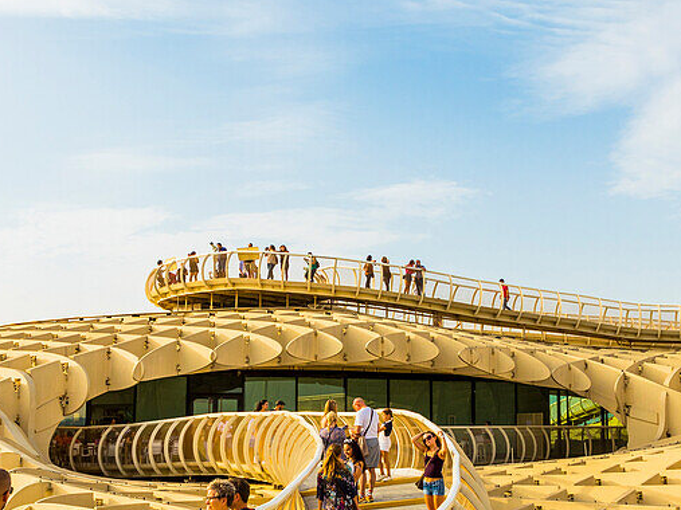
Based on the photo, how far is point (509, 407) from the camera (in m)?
33.9

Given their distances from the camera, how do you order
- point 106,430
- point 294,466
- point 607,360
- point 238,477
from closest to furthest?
point 294,466 < point 238,477 < point 106,430 < point 607,360

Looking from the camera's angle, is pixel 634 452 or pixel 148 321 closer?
pixel 634 452

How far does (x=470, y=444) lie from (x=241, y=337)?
8.02 m

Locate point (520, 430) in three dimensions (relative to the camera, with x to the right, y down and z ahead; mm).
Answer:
(5645, 5514, 29809)

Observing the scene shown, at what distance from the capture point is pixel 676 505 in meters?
16.2

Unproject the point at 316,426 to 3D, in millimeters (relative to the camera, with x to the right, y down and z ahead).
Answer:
(-406, 2929, 16289)

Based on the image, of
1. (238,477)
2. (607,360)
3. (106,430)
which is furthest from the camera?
(607,360)

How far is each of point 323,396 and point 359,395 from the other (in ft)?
3.89

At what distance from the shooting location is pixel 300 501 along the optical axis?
11.5 m

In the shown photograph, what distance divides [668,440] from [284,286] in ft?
50.0

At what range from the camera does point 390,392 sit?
105 feet

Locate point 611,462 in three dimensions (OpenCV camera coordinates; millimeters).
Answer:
(6197, 4752, 21640)

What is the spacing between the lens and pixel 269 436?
1806 cm

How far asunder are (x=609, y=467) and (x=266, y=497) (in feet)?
26.5

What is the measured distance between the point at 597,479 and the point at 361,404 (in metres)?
7.45

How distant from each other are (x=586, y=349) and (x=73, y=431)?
18025 mm

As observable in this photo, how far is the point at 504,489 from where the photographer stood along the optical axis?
1875 cm

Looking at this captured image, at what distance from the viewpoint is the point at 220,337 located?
29758mm

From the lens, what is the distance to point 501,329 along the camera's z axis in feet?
128

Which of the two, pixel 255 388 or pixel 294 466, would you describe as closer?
pixel 294 466

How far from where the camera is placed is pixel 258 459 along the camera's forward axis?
18.8 meters
